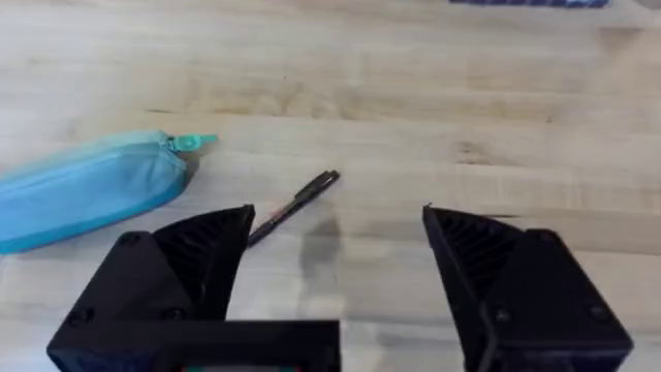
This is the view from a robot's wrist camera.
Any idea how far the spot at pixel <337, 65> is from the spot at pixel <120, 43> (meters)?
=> Looks like 0.272 meters.
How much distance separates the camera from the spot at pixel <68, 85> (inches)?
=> It's about 18.1 inches away.
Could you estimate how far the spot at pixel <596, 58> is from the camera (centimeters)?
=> It's roughly 45.0 centimeters from the lens.
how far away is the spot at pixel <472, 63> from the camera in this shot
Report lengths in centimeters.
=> It's roughly 45.2 centimeters from the lens.
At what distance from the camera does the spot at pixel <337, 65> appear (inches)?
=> 18.0 inches, roughly.
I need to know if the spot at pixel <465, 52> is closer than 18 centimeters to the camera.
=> No
